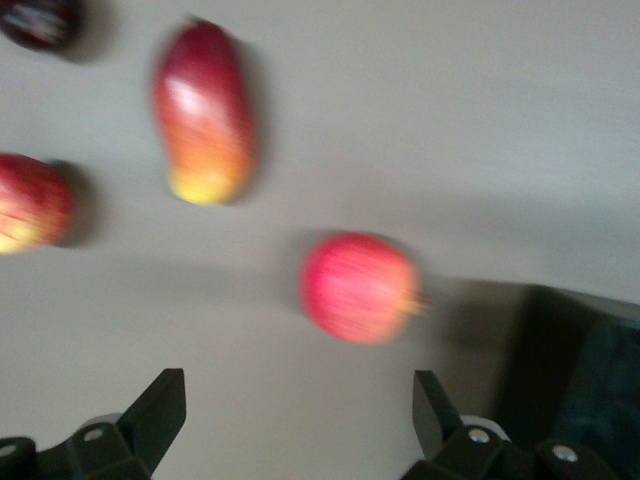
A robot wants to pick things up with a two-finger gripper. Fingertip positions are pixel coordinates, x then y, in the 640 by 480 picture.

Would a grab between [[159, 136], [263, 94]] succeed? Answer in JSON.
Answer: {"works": true}

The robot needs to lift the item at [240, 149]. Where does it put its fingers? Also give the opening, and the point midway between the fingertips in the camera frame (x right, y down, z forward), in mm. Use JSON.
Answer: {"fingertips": [[155, 124], [265, 110]], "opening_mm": 82, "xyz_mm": [-82, -91, 278]}

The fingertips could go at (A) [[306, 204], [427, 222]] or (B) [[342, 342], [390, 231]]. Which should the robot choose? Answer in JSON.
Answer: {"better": "B", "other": "misses"}

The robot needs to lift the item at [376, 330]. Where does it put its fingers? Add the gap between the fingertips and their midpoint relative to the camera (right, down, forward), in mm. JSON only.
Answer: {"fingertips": [[296, 286], [422, 279]], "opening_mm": 90, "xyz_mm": [25, 28, 277]}

